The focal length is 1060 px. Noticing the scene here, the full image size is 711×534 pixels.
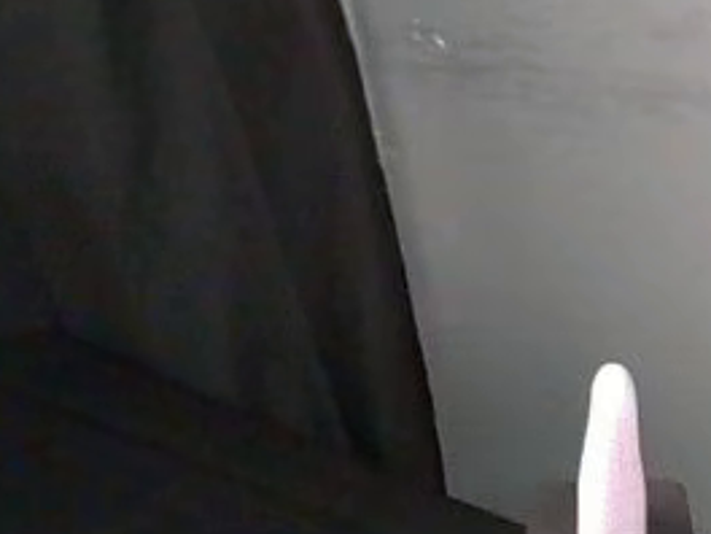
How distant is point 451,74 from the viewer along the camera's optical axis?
0.910 meters

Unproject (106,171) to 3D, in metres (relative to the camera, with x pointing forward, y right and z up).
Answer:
(0.963, -0.212, 0.085)

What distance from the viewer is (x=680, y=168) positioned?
0.780 m

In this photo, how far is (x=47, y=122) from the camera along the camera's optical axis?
93.1 centimetres

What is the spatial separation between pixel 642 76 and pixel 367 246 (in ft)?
1.121

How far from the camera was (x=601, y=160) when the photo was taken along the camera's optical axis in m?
0.832

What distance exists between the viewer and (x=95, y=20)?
0.911m

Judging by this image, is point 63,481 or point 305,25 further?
point 305,25

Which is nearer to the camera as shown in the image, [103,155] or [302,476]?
[302,476]

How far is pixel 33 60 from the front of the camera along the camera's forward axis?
90.7 cm

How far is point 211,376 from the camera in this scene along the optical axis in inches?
41.77

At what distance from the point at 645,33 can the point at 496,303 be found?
1.077 feet

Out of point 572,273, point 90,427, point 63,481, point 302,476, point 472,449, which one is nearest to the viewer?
point 302,476

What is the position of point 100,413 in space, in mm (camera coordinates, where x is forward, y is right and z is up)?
(831, -180, -103)

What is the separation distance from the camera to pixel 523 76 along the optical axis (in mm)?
852

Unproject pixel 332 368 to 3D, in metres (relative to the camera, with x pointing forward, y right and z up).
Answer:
(1.082, -0.019, -0.097)

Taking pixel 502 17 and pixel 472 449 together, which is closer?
pixel 502 17

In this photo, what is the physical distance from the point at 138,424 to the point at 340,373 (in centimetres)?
31.4

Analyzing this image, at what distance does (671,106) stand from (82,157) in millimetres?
503

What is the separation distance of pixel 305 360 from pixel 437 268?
0.526 feet

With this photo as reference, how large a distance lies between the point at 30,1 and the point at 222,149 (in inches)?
8.03

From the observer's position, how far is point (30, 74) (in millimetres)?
910

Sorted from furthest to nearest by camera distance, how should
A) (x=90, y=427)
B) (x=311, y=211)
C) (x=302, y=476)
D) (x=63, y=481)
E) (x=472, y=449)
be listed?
(x=472, y=449)
(x=311, y=211)
(x=90, y=427)
(x=63, y=481)
(x=302, y=476)
